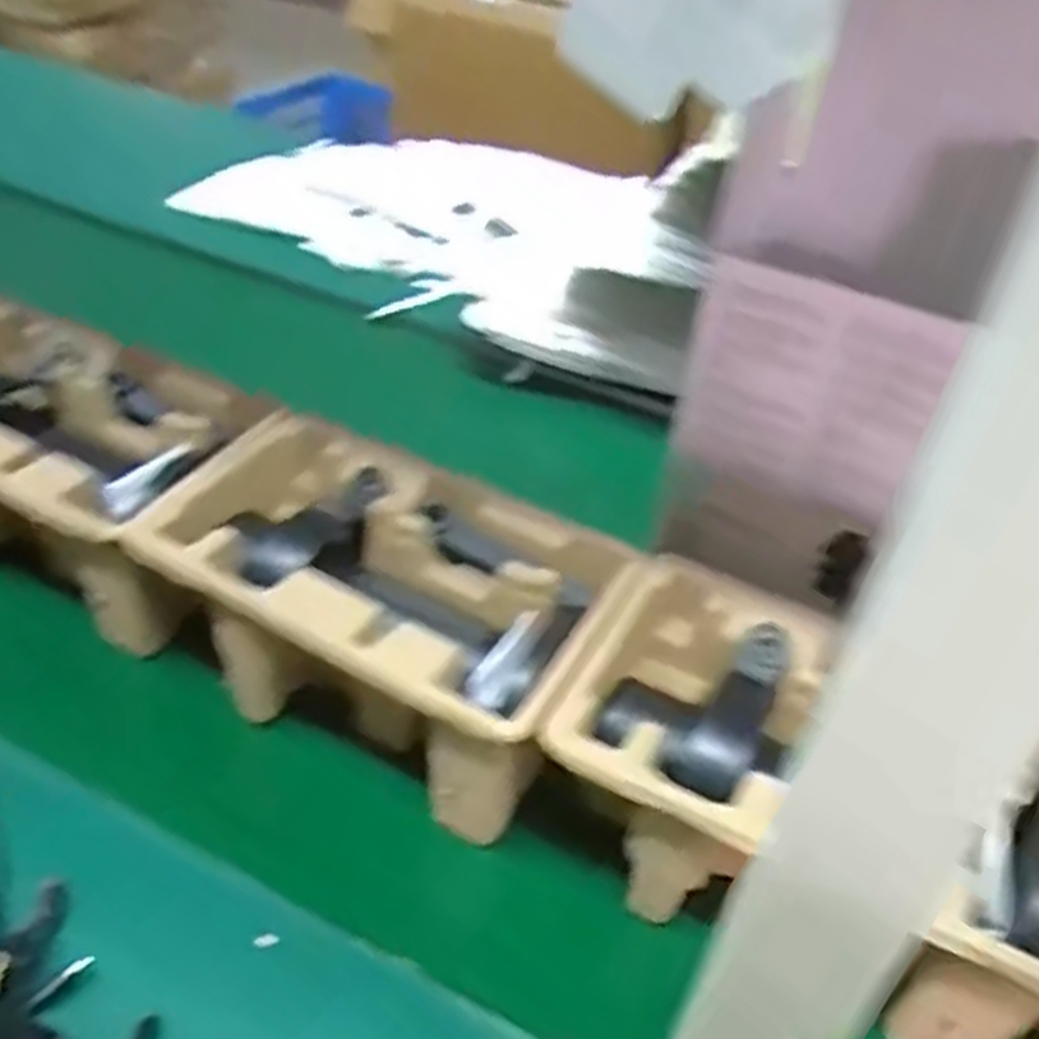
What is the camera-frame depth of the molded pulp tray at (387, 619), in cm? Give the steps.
Edge pixels: (121, 541), (545, 756)
Physical size across the view ≈ 25.6 cm
Size in the image = √((545 - 121)² + (756 - 541)²) = 475 px
Focal length ≈ 1000 px
Distance = focal length × physical size / size in the image = 1000 × 25.6 / 475 = 53.9 cm
